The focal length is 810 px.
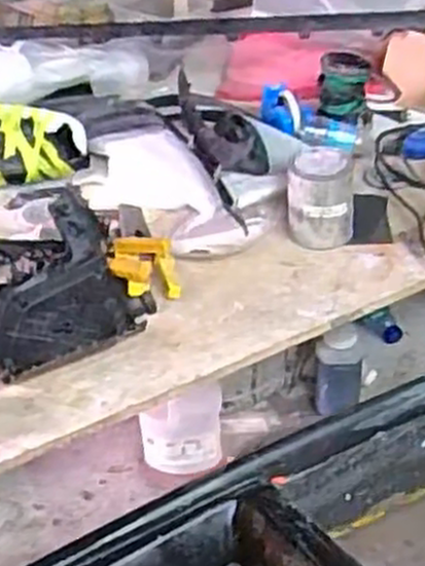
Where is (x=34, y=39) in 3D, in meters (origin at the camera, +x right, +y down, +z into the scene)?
(-0.375, -0.511, 1.812)

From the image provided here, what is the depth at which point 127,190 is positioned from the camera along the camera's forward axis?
152.7cm

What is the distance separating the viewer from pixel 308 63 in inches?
74.38

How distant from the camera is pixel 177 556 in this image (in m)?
0.369

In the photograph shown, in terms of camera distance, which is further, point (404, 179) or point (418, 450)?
point (404, 179)

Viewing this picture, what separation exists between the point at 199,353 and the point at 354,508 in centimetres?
68.7

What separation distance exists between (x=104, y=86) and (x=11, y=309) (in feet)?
2.602

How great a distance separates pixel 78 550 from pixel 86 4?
199.9 centimetres

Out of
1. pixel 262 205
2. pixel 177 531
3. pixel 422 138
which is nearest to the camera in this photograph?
pixel 177 531

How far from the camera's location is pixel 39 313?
1.208 meters

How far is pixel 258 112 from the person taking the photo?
1685 millimetres

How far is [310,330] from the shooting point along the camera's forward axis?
1.199 m

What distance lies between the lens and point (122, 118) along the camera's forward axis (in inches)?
64.70

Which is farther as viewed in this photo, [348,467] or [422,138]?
[422,138]

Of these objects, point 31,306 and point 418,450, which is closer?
point 418,450

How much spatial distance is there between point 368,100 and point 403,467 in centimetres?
127.7

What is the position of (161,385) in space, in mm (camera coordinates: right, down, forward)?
(-70, 141, 1106)

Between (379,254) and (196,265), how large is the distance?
0.302 metres

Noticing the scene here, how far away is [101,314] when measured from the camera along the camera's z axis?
3.999ft

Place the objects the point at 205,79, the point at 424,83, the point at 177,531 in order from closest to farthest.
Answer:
the point at 177,531 < the point at 424,83 < the point at 205,79

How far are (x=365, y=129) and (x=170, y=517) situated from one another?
135.8cm

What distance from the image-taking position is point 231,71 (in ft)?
6.522

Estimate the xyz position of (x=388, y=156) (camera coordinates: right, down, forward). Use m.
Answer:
(0.333, -0.237, 1.559)
